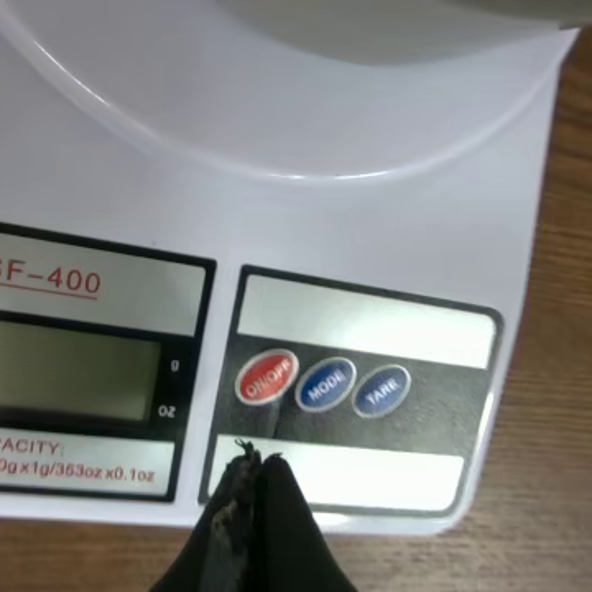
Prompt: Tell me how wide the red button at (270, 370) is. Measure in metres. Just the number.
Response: 0.016

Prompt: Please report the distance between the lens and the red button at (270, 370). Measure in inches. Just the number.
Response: 4.8

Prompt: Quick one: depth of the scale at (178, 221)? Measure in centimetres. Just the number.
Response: 11.3

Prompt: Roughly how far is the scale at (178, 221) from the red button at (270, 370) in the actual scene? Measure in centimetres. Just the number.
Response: 3.9

